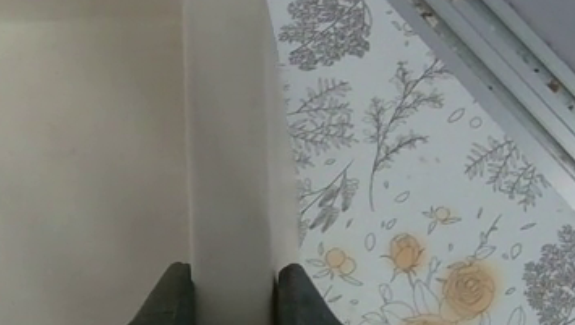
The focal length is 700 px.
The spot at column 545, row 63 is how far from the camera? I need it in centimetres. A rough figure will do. approximately 45 centimeters
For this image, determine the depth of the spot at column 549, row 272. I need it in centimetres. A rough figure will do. approximately 39 centimeters
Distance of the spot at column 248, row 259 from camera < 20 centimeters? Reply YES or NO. YES
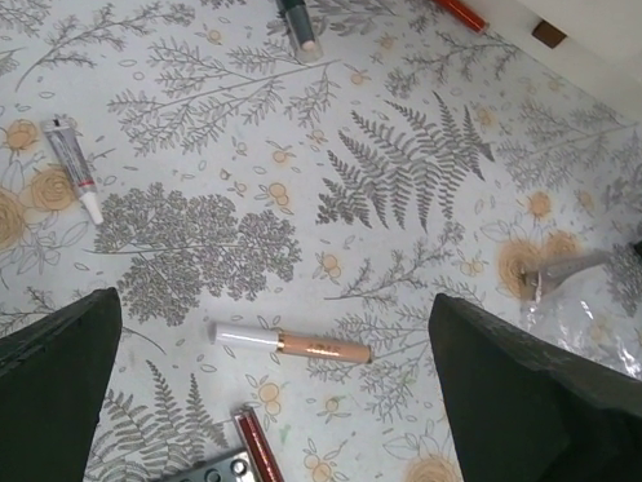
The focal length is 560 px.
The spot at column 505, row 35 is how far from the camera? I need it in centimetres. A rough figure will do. approximately 46 centimeters
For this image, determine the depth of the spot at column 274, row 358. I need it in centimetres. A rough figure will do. approximately 35 centimeters
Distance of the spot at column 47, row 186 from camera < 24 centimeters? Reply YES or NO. NO
